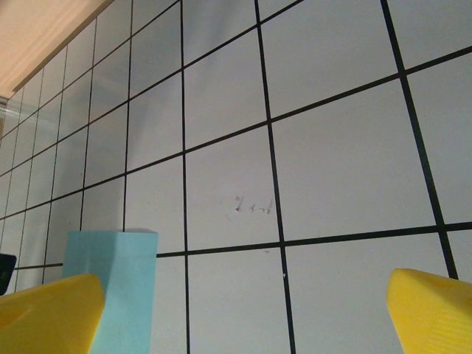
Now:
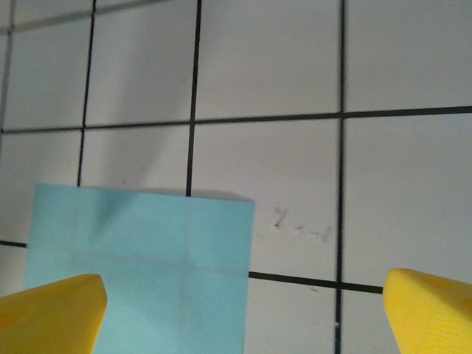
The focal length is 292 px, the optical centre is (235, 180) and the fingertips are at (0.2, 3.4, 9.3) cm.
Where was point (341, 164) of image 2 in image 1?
[272, 155]
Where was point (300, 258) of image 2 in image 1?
[255, 229]
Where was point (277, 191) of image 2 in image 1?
[236, 184]
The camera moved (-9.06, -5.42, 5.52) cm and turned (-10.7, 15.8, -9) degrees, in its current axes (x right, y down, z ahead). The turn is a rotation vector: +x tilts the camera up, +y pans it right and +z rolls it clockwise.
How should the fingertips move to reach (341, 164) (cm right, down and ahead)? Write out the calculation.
In image 1: (272, 155)
Lens distortion: small
Without the rotation = (272, 155) rotated by (10.7, -15.8, 9) degrees = (199, 98)
Disparity in x = 199 - 341 = -142 px
Pixels from centre = 199 - 235 = -36 px
Depth = (focal length * move right - pixels from centre * move ahead) / disparity = (292 * (-9.06) - (-36) * 5.52) / (-142) = (-2645.52 - (-198.72)) / (-142) = -2446.8 / (-142) = 17.2 cm
Right of the camera = (x - centre x) * depth / focal length = (341 - 235) * 17.2 / 292 = 6.2 cm
Down from the camera = (y - centre y) * depth / focal length = (164 - 180) * 17.2 / 292 = -0.9 cm
From the fingertips = (right, down, depth) - fingertips = (6.2, -0.9, 17.2) - (0.2, 3.4, 9.3) = (6.0, -4.3, 7.9) cm
Would closing now pinch that exact spot? no
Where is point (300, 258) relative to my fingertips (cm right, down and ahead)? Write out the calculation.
In image 1: (255, 229)
Lens distortion: small
Without the rotation = (255, 229) rotated by (10.7, -15.8, 9) degrees = (170, 170)
Disparity in x = 170 - 300 = -130 px
Pixels from centre = 170 - 235 = -65 px
Depth = (focal length * move right - pixels from centre * move ahead) / disparity = (292 * (-9.06) - (-65) * 5.52) / (-130) = (-2645.52 - (-358.8)) / (-130) = -2286.72 / (-130) = 17.6 cm
Right of the camera = (x - centre x) * depth / focal length = (300 - 235) * 17.6 / 292 = 3.9 cm
Down from the camera = (y - centre y) * depth / focal length = (258 - 180) * 17.6 / 292 = 4.7 cm
From the fingertips = (right, down, depth) - fingertips = (3.9, 4.7, 17.6) - (0.2, 3.4, 9.3) = (3.7, 1.3, 8.3) cm
Would closing now pinch that exact spot? no
